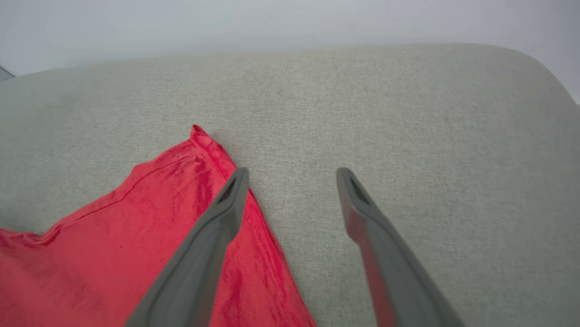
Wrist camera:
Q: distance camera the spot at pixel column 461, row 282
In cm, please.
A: 16.0 centimeters
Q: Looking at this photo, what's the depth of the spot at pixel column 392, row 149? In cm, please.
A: 21.9 centimeters
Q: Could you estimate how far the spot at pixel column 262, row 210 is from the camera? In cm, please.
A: 20.2 centimeters
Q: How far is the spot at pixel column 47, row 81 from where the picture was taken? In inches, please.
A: 16.0 inches
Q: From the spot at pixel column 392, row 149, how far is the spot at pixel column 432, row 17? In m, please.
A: 0.369 meters
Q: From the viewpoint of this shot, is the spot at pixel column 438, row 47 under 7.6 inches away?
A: Nope
